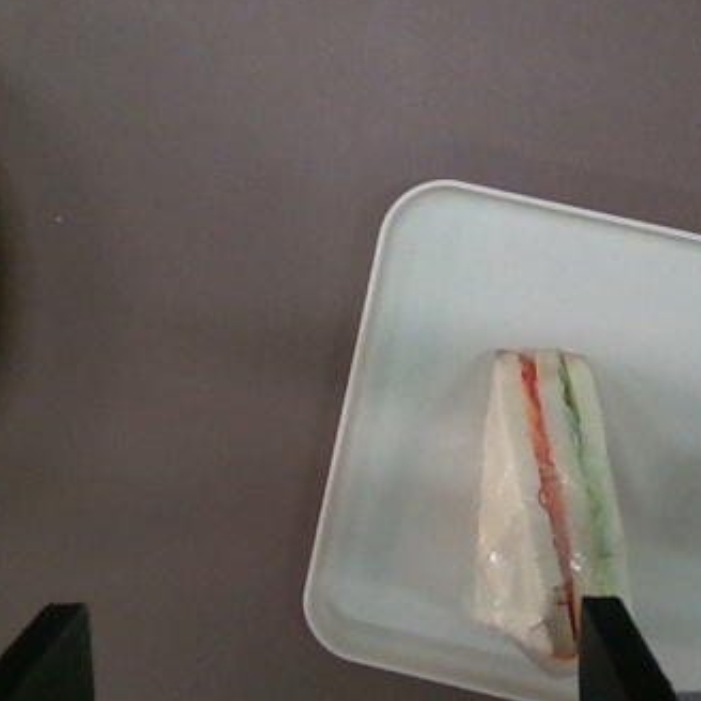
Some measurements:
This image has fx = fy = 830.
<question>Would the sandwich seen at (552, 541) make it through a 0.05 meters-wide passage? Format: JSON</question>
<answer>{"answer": false}</answer>
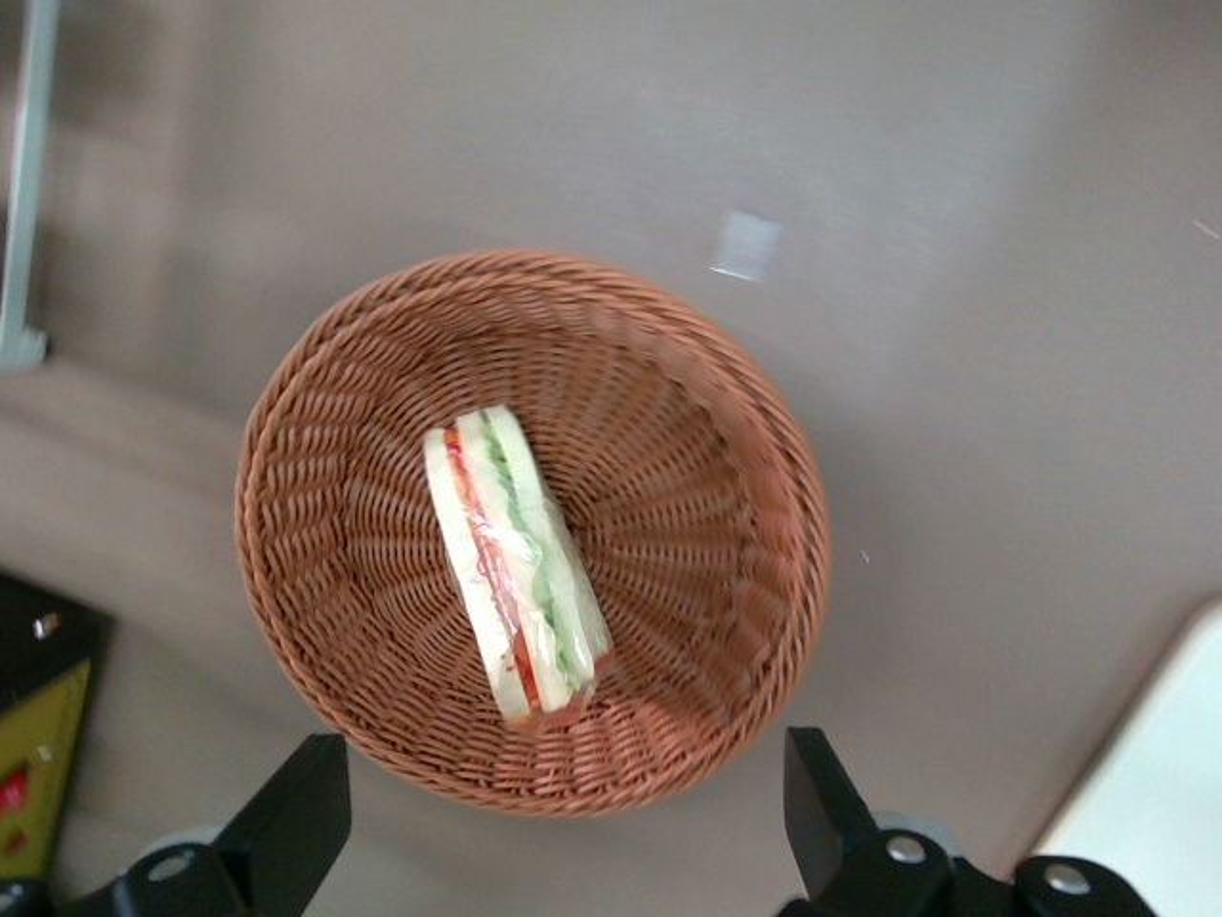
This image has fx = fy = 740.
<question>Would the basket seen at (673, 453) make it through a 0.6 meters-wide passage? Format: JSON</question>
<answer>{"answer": true}</answer>
